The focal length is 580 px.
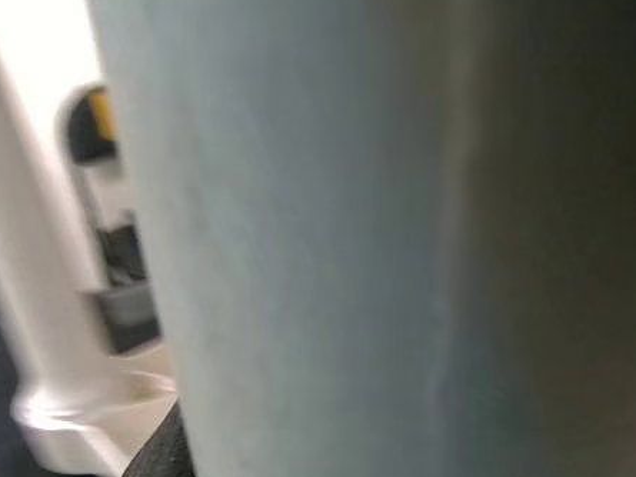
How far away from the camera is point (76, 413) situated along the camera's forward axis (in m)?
0.252

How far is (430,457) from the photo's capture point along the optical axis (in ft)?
0.169

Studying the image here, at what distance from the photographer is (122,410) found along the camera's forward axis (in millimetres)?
254

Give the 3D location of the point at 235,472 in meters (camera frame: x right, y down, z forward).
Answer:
(-0.009, 0.025, 0.061)

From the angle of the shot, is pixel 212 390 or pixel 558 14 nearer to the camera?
pixel 558 14

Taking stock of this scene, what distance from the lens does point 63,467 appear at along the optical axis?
246 millimetres

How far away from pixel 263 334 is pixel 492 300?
0.067 feet

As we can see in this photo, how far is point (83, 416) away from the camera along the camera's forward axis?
0.251 meters

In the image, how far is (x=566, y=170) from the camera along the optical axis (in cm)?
4.1

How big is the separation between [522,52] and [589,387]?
0.029 m

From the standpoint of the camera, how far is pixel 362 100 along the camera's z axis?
0.042 metres

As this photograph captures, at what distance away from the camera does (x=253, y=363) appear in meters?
0.055

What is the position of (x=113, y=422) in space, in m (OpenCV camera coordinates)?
(-0.088, 0.079, 0.249)

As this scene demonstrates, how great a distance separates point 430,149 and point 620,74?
0.014m

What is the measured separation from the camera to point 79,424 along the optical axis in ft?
0.802

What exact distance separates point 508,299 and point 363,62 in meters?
0.021

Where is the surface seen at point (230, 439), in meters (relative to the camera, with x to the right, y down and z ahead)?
(-0.009, 0.021, 0.060)

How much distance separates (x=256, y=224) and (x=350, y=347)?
0.043 feet
